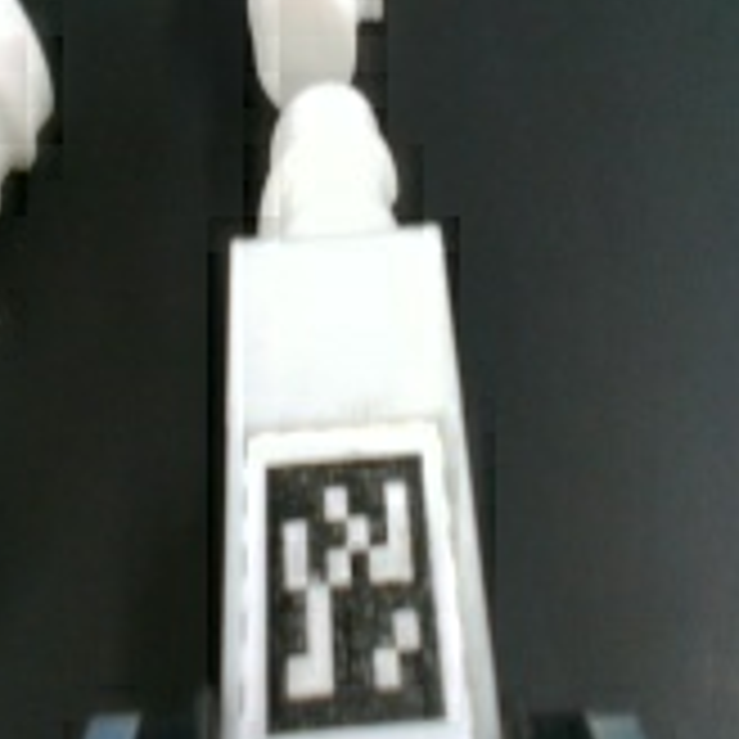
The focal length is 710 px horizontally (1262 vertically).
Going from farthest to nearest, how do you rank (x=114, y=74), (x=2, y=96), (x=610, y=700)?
(x=114, y=74), (x=2, y=96), (x=610, y=700)

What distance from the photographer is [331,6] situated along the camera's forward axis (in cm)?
13.4

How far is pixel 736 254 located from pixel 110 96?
130mm

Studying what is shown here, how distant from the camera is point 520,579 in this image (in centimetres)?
11.5

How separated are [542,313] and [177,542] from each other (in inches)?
2.74

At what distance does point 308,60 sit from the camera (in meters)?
0.14

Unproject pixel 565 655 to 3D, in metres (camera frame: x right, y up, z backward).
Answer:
(0.030, -0.024, -0.110)

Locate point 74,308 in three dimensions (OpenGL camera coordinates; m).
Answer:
(-0.057, 0.007, -0.135)

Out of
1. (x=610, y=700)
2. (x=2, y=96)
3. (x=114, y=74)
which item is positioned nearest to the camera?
(x=610, y=700)

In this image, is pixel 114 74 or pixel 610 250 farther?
pixel 114 74

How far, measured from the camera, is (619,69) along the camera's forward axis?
0.515 feet

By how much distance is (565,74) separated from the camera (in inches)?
6.16

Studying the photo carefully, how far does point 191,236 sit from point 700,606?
98 mm

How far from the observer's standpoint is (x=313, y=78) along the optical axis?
14.1cm

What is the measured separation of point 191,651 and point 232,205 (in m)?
0.06

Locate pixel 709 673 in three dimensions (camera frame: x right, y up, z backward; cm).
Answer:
(5.0, -2.5, -10.9)

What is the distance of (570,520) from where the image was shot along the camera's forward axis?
0.12 meters

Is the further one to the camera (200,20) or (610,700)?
(200,20)

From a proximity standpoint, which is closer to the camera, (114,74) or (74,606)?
(74,606)

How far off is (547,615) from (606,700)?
11 millimetres

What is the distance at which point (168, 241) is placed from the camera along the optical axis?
14.1cm

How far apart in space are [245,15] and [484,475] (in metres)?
0.09

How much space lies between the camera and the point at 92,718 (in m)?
0.11
